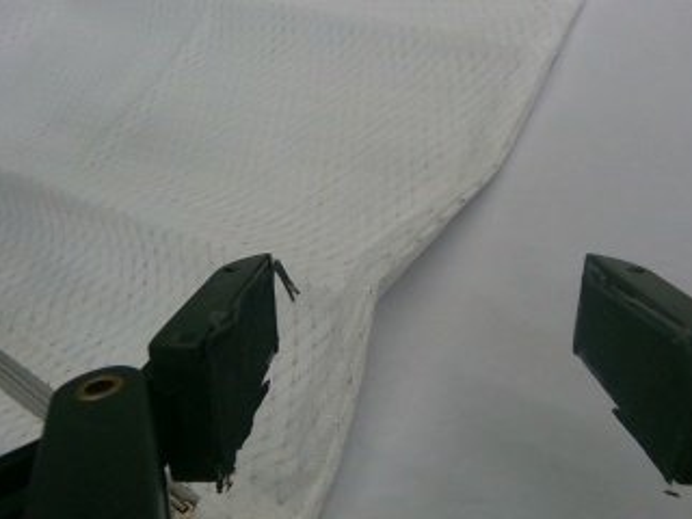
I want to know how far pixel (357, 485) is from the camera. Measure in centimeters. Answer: 14.3 centimeters
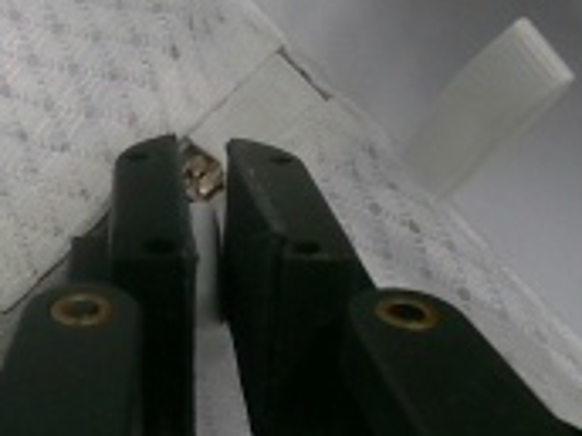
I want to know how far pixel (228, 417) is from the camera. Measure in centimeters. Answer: 11.2 centimeters
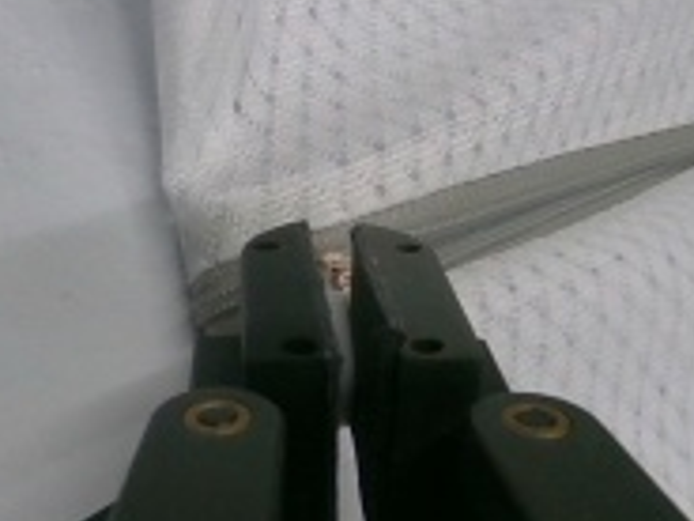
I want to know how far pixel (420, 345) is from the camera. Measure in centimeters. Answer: 8.4 centimeters
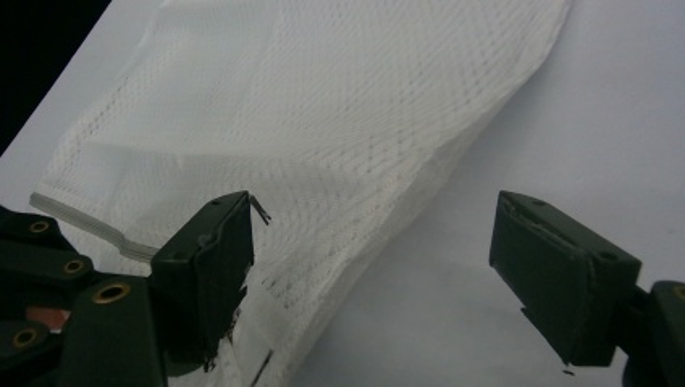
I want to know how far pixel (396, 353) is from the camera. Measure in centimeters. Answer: 14.6 centimeters
